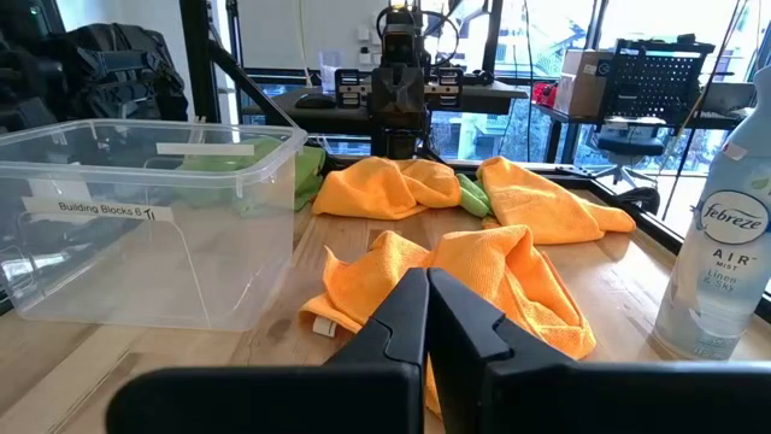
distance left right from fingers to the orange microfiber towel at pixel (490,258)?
0.079 m right
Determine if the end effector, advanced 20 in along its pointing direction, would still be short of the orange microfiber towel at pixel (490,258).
No
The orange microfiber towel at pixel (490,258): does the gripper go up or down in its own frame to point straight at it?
Down
